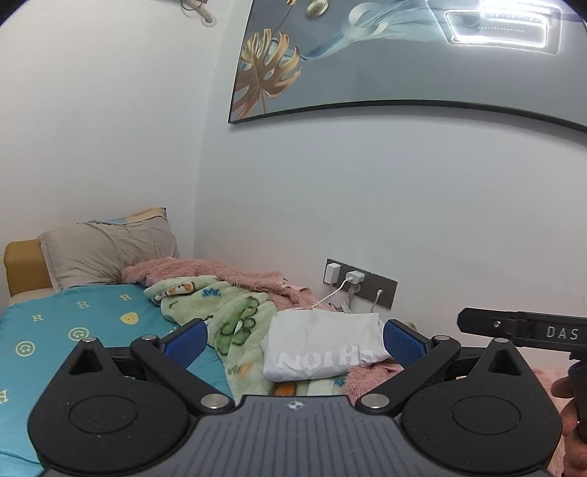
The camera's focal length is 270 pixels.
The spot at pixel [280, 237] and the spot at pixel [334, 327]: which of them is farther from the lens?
The spot at pixel [280, 237]
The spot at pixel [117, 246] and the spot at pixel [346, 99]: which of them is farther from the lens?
The spot at pixel [117, 246]
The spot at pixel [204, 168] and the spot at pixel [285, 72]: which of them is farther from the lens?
The spot at pixel [204, 168]
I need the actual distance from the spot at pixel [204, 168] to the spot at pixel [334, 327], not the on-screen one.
120.4 cm
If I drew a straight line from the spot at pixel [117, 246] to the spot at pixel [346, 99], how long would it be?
109.2 cm
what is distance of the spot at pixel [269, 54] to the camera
96.5 cm
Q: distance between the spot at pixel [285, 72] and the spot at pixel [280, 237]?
67.6 cm
